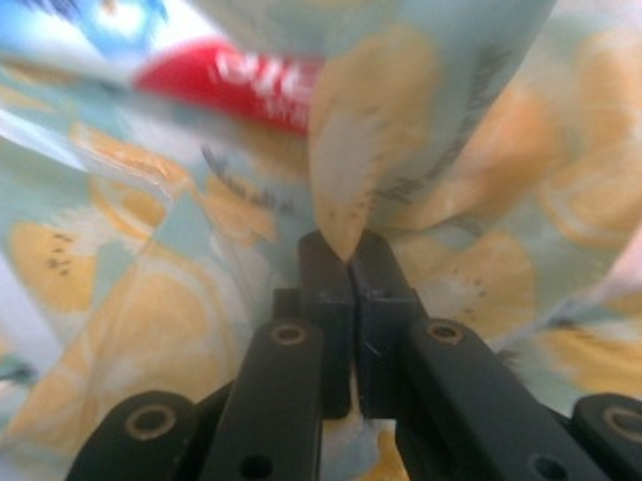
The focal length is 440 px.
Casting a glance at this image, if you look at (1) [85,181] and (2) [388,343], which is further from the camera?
(1) [85,181]

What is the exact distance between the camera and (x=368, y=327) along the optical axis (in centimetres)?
7.8

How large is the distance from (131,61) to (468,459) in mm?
100

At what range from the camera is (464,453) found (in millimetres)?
54

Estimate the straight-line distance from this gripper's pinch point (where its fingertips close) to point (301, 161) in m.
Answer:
0.028

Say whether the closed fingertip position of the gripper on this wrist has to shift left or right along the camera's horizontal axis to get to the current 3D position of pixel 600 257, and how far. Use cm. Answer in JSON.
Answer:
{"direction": "right", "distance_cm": 6.0}

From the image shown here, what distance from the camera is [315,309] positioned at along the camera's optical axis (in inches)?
3.12

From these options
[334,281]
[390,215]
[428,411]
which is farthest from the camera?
[390,215]

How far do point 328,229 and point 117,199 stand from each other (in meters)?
0.054

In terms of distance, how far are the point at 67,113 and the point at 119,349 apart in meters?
0.061

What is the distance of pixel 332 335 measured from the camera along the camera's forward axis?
80 mm

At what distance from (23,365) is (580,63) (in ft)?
0.504

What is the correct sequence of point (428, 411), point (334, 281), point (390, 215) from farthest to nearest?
1. point (390, 215)
2. point (334, 281)
3. point (428, 411)

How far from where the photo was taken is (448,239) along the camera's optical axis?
0.116 m

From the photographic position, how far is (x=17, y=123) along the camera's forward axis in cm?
10.2

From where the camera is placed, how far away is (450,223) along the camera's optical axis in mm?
116

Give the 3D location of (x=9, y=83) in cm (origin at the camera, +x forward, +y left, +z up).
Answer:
(10.4, 7.8, 3.9)

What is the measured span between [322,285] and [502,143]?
63 mm

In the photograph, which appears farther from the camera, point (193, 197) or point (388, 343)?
point (193, 197)

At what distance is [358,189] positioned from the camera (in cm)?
9.1

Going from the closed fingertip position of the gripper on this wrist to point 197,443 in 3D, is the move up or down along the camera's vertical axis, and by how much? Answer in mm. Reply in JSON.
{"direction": "down", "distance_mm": 20}

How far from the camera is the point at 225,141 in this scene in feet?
0.371

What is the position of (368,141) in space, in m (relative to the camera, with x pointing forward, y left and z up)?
(0.087, -0.009, 0.020)

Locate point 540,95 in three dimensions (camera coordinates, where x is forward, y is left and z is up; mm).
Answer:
(114, -56, 37)

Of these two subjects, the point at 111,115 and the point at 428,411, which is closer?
the point at 428,411

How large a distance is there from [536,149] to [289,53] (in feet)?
0.217

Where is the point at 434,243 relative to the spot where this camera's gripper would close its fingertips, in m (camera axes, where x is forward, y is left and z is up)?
(0.003, -0.026, 0.006)
